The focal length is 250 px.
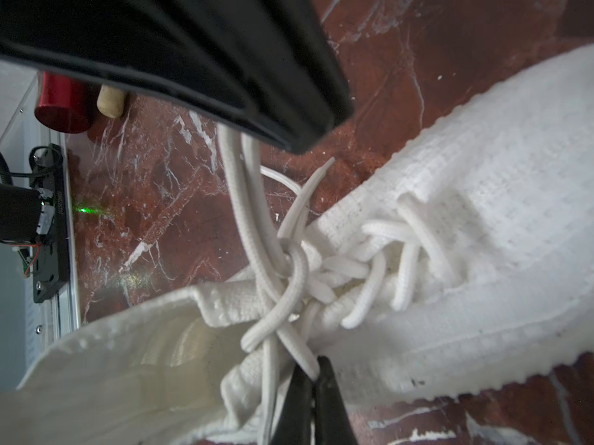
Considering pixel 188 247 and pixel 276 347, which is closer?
pixel 276 347

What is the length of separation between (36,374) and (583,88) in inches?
7.68

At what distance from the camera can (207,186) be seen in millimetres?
207

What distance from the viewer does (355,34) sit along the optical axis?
0.509 feet

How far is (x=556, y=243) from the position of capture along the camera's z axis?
0.07 meters

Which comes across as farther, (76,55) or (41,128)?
(41,128)

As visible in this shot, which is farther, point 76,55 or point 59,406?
point 59,406

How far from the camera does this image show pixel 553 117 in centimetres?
7.9

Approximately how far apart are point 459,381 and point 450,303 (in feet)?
0.09

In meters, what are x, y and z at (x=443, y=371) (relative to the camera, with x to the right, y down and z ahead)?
(0.052, 0.049, 0.085)

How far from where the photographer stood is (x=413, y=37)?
0.445 feet

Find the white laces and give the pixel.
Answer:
(271, 269)

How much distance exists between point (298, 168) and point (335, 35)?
8.5 cm

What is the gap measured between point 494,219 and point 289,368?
0.09m

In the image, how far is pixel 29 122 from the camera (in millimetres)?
465

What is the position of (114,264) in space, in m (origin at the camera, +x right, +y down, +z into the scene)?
(-0.183, 0.040, 0.263)

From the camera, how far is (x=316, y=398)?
0.234ft

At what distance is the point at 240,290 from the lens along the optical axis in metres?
0.09
